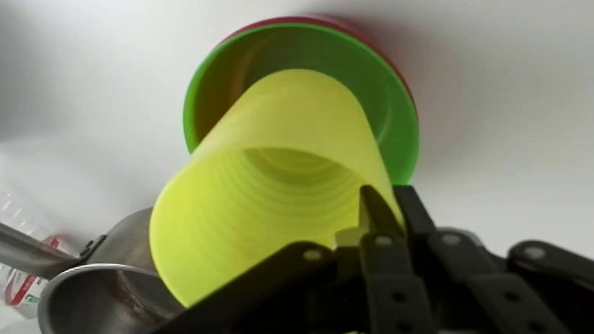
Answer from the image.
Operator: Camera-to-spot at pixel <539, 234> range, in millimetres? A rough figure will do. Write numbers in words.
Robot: three hundred sixteen millimetres
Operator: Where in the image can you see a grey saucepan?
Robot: <107, 308>
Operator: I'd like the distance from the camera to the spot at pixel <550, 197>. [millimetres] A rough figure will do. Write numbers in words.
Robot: three hundred one millimetres
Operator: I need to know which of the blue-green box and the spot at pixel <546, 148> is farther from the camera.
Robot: no blue-green box in view
